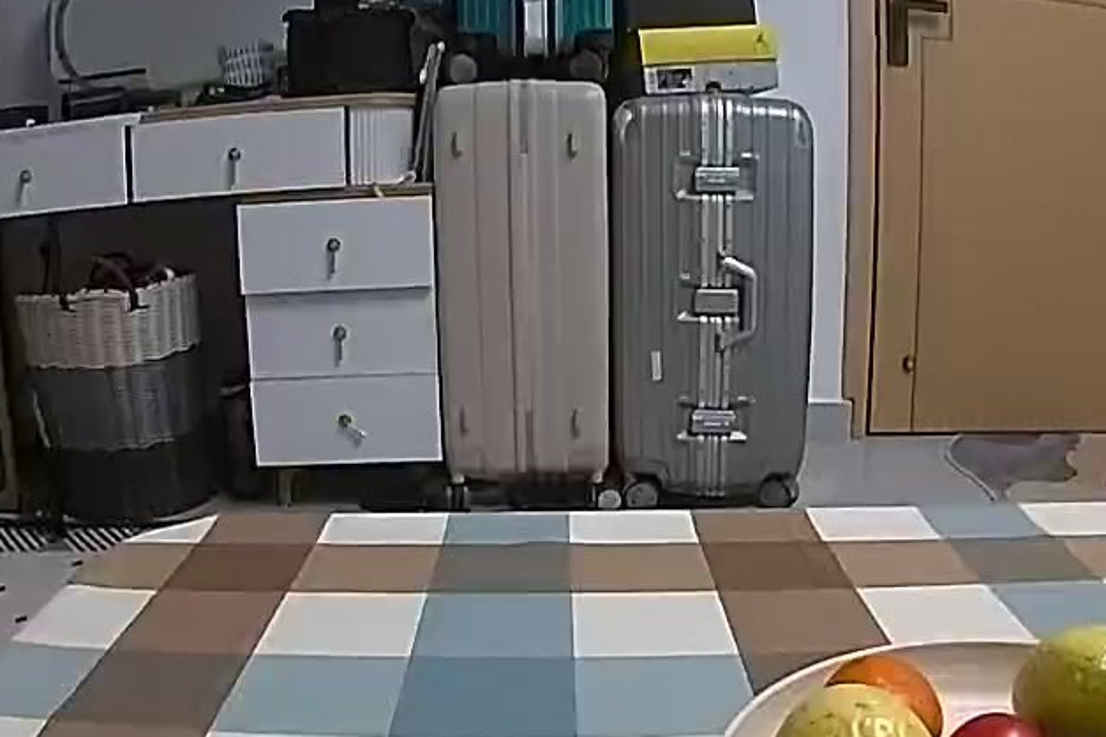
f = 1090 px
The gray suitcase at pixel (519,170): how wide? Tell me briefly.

The breadth of the gray suitcase at pixel (519,170) is about 29.1cm.

